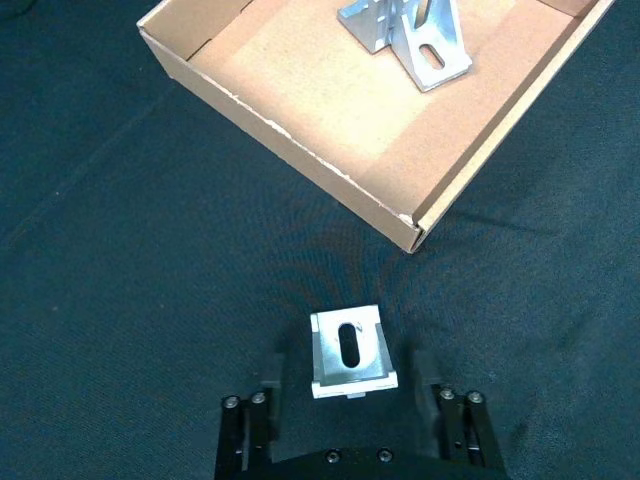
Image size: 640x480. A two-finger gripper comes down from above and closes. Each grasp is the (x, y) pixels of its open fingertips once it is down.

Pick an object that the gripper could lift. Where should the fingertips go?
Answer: [[290, 354], [407, 339]]

